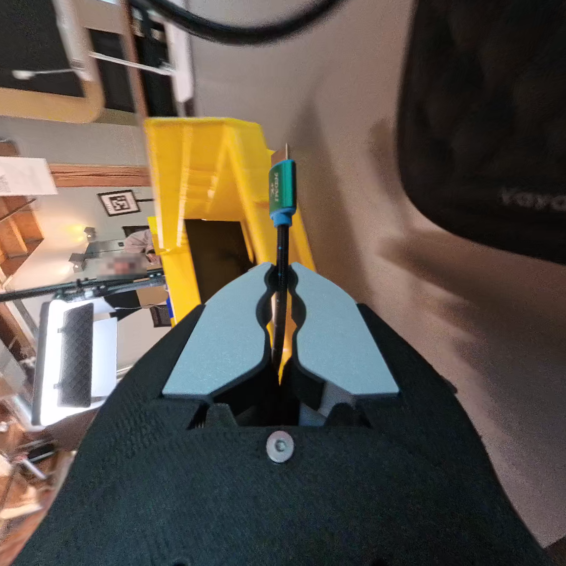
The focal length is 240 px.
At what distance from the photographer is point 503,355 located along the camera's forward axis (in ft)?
0.314

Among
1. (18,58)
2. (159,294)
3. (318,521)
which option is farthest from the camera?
(159,294)

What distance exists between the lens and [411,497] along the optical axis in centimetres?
4.2

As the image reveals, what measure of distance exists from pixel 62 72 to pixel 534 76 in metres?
0.585

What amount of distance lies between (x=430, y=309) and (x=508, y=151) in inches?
2.83

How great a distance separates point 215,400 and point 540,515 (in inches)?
5.48

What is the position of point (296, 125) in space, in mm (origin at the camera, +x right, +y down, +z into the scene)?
(10, -122, 184)

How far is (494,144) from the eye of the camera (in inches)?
2.85

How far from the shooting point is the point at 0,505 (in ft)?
9.063

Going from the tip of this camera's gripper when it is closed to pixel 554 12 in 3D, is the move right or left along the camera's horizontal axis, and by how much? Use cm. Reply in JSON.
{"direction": "right", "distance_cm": 6.7}

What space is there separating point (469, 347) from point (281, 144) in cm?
20.0

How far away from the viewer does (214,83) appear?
321 millimetres

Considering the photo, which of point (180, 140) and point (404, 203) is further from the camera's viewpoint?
point (180, 140)

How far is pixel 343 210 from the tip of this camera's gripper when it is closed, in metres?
0.058

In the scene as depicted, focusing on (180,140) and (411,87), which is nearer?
(411,87)

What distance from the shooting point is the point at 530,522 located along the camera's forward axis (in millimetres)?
98

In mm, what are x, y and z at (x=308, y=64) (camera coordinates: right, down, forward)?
(17, -147, 160)

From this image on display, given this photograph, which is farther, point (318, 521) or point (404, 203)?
point (404, 203)

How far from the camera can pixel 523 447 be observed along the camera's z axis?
0.314 ft

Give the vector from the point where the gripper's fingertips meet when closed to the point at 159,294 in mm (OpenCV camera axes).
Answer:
(-1030, 109, 1831)

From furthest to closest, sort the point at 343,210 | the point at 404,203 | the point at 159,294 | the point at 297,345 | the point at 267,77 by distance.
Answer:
the point at 159,294 → the point at 267,77 → the point at 343,210 → the point at 404,203 → the point at 297,345

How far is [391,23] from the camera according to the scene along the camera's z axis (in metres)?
0.108

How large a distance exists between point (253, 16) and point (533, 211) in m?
0.271

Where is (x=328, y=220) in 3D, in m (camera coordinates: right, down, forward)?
(0.033, -0.046, 0.173)

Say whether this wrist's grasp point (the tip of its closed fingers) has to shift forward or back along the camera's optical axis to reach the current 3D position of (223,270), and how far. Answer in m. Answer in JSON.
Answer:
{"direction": "forward", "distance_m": 0.154}

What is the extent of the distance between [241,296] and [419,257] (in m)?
0.090

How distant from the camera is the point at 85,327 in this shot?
1.823 ft
